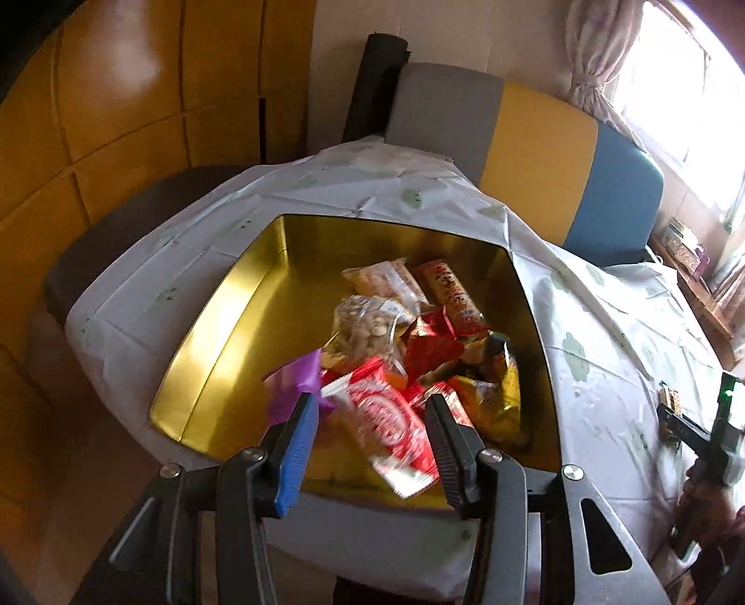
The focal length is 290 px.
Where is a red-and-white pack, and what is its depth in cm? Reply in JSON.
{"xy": [391, 435], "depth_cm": 16.5}
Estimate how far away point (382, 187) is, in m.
0.486
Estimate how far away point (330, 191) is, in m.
0.466
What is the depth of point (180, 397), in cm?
17.7
